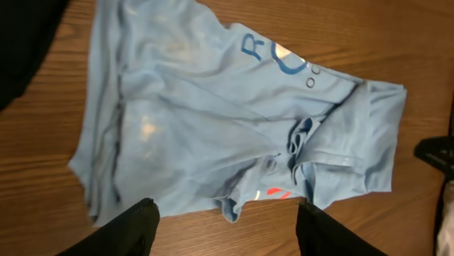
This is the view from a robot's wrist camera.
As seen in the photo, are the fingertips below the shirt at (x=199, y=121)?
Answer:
Yes.
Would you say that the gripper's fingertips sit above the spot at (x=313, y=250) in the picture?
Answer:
Yes.
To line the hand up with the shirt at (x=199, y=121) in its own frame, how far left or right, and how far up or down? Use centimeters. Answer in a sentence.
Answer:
It's 3.4 cm to the left and 4.1 cm down in the gripper's frame.
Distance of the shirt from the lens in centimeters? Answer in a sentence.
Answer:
The distance from the camera to the shirt is 27.6 cm.
